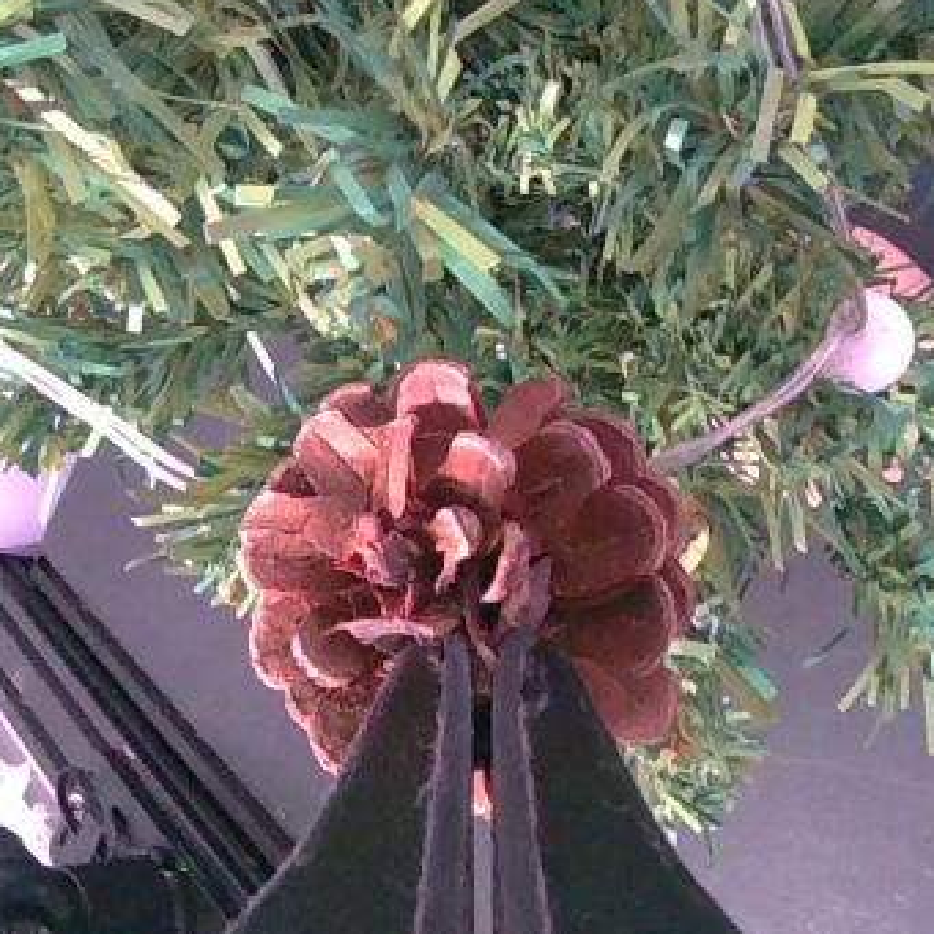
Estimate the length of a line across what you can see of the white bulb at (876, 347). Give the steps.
True span ≈ 1.3 cm
Endpoints: (855, 387), (899, 305)
Span in the image = √((899 − 855)² + (387 − 305)²) = 93 px
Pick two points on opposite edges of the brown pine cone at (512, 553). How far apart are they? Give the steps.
True span ≈ 4.1 cm
Endpoints: (248, 576), (679, 540)
Span in the image = √((679 − 248)² + (576 − 540)²) = 433 px
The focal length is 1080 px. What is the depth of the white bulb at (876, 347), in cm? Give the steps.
Depth = focal length × true span / span in the image = 1080 × 1.3 / 93 = 15.1 cm
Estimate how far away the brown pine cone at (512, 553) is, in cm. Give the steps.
Depth = focal length × true span / span in the image = 1080 × 4.1 / 433 = 10.2 cm
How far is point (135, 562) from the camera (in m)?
0.619
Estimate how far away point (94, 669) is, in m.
0.643
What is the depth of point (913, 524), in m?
0.190
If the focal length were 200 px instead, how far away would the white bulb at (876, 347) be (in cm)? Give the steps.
Depth = focal length × true span / span in the image = 200 × 1.3 / 93 = 2.8 cm
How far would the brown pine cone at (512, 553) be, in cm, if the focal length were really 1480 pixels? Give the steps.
Depth = focal length × true span / span in the image = 1480 × 4.1 / 433 = 14.0 cm
